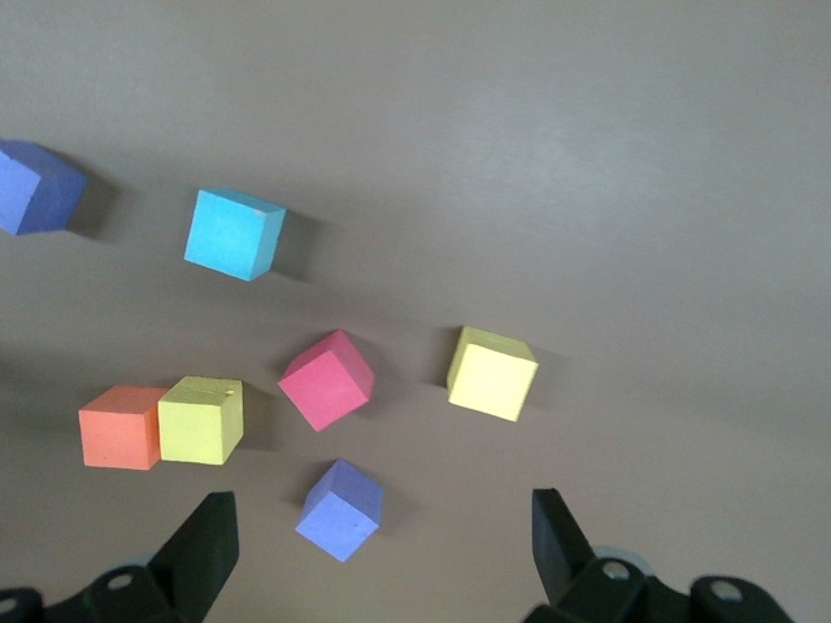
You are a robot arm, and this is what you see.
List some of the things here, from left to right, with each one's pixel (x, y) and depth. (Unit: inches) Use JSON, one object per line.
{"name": "blue cube", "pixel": [39, 192], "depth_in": 16.2}
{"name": "orange cube", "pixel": [118, 428], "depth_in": 18.4}
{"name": "yellow cube", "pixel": [201, 419], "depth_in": 18.1}
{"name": "blue cube", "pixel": [234, 232], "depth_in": 16.3}
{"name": "pink cube", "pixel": [329, 380], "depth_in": 17.6}
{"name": "blue cube", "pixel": [343, 509], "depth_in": 19.0}
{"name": "yellow cube", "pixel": [490, 373], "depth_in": 17.5}

